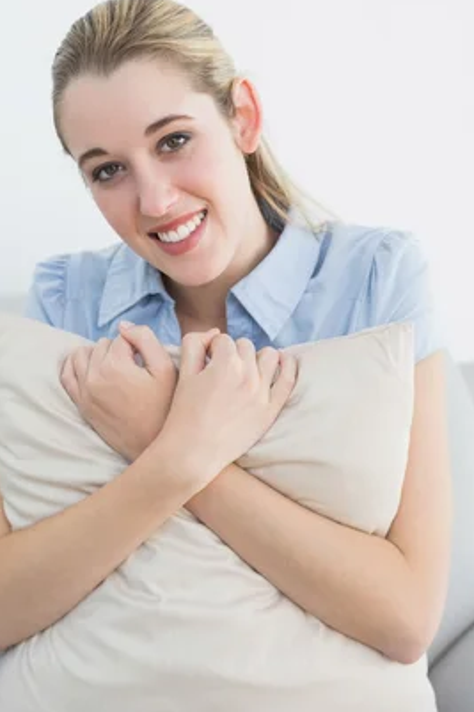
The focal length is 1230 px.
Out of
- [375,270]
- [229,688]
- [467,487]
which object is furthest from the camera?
[467,487]

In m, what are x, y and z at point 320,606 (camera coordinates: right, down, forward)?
(0.08, 0.24, 1.14)

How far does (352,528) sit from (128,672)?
10.1 inches

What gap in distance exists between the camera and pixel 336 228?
1.45 metres

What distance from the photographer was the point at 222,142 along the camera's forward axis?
1.33 m

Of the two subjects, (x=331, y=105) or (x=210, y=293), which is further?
(x=331, y=105)

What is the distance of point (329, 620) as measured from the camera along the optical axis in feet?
3.77

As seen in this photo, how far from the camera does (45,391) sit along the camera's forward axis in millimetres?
1223

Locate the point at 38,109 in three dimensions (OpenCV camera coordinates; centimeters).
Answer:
(-28, -35, 175)

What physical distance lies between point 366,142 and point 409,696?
1.10 m

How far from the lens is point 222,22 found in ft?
6.21

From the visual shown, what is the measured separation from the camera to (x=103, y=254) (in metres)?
1.52

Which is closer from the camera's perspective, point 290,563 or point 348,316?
point 290,563

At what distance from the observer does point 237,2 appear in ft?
6.24

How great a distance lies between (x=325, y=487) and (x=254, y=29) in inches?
38.5

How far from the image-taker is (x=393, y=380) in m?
1.21

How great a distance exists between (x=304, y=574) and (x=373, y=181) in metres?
1.04

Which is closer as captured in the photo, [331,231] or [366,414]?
[366,414]

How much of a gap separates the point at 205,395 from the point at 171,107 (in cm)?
31

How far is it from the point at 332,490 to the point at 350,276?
30cm

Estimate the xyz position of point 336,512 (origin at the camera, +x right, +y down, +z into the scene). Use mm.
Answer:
(96, 151, 1183)

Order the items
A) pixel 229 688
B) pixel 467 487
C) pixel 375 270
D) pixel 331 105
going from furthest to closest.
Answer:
pixel 331 105 → pixel 467 487 → pixel 375 270 → pixel 229 688

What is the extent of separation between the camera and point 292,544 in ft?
3.73
